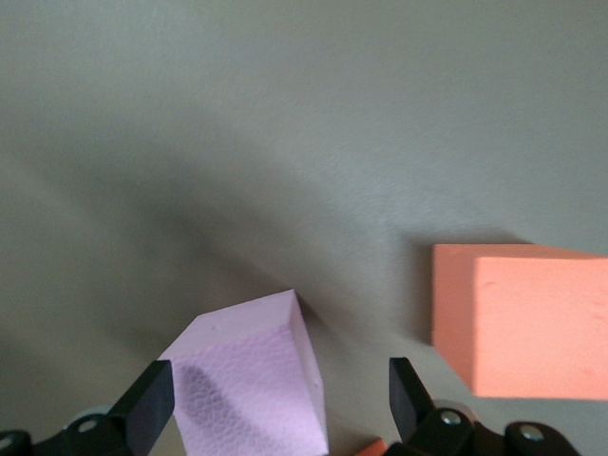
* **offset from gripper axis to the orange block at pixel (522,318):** right: 99 millimeters, up: 25 millimeters
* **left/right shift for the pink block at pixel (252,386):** left: 11 millimeters
